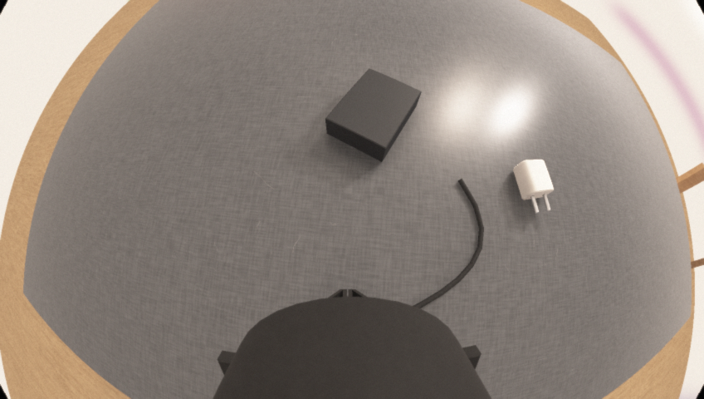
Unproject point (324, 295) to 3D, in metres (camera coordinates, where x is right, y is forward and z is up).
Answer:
(-0.021, 0.178, -0.073)

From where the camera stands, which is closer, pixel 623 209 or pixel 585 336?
pixel 585 336

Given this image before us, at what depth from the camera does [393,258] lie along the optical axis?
18.9 cm

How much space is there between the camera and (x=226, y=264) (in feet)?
0.600

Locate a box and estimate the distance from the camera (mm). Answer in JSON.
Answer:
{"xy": [373, 114], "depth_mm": 204}

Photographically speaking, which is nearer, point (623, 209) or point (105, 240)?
point (105, 240)

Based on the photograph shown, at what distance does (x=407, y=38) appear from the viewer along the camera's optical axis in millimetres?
283

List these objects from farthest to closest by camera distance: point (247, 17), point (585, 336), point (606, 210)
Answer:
point (247, 17)
point (606, 210)
point (585, 336)

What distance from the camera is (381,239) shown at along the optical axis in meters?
0.194

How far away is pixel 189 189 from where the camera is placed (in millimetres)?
204

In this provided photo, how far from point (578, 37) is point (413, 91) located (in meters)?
0.710

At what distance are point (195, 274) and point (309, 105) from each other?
0.636 feet

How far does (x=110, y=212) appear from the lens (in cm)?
19.2

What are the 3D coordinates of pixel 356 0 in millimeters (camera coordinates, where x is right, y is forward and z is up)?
(8, 321, 333)

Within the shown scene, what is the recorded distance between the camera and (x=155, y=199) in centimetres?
20.0

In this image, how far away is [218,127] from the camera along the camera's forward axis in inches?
8.96

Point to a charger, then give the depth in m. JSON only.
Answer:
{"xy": [534, 181], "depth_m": 0.189}

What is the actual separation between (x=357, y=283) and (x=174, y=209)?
7.26 inches

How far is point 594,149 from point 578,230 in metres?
0.159
